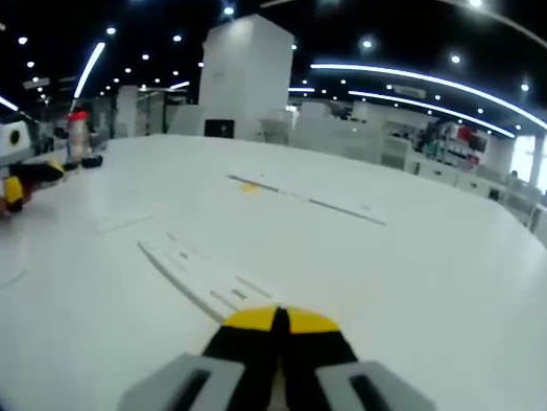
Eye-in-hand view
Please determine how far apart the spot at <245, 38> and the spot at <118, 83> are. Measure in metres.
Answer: 3.76m
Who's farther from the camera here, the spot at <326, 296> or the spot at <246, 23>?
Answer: the spot at <246, 23>
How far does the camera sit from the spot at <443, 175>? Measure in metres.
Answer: 1.61m
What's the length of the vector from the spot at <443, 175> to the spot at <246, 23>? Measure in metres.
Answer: 3.16m
